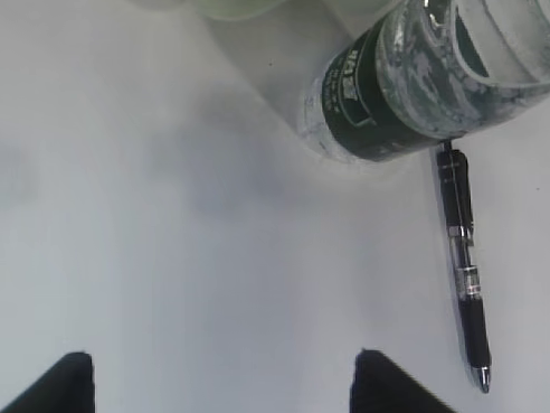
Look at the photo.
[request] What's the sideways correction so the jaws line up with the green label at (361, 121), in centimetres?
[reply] 6.2 centimetres right.
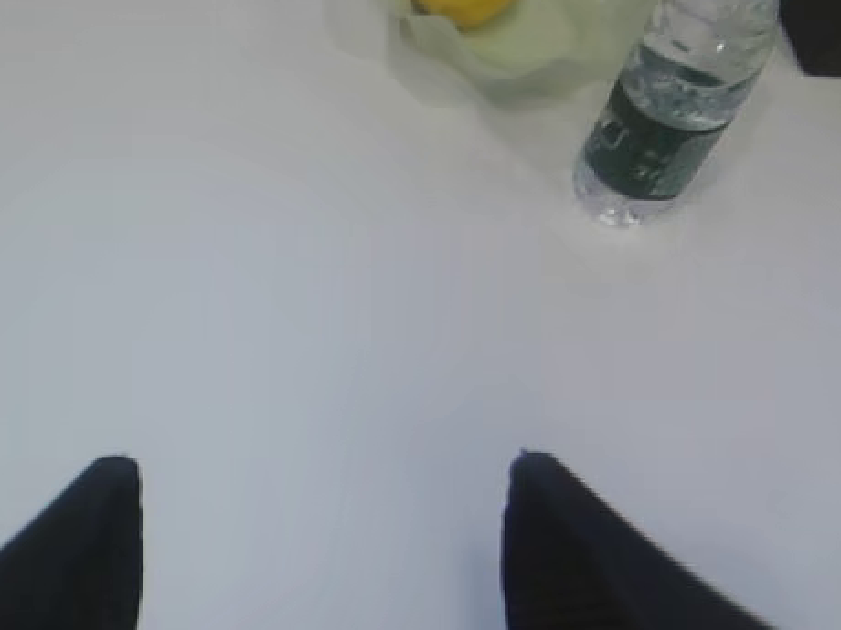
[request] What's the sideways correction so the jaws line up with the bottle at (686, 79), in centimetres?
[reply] 16.9 centimetres right.
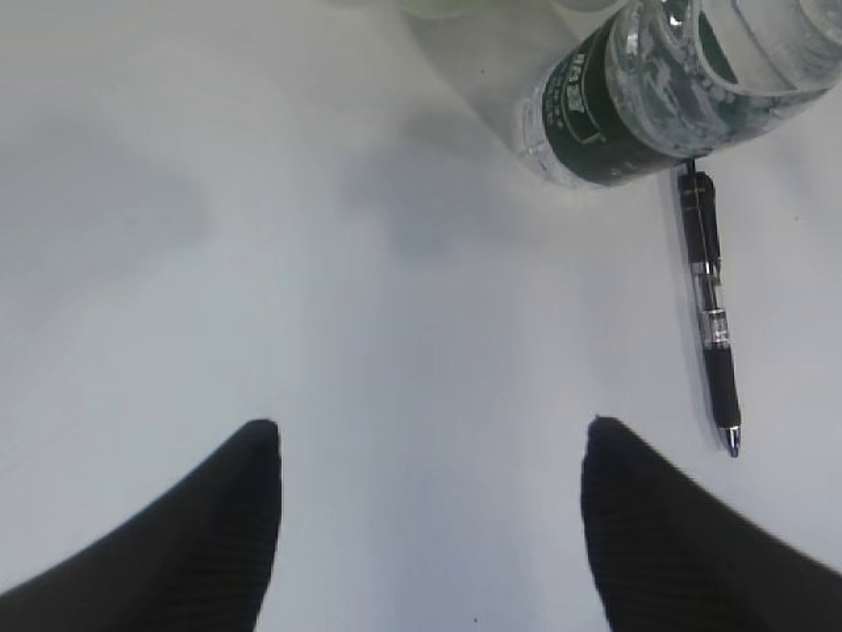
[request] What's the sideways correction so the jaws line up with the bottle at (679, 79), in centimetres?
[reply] 7.2 centimetres right.
